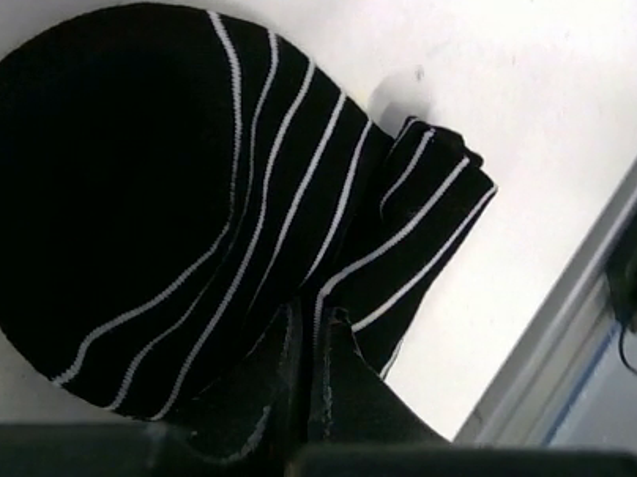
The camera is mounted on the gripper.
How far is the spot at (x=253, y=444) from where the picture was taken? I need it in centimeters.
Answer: approximately 6.9 cm
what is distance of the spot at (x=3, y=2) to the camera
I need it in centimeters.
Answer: approximately 9.4 cm
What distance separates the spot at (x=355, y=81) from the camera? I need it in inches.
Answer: approximately 5.8 in
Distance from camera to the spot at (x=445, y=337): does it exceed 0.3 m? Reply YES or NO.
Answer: NO
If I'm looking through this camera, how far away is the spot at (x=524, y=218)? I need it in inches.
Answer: approximately 8.9 in
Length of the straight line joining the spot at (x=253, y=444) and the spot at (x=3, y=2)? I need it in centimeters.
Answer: approximately 7.5 cm
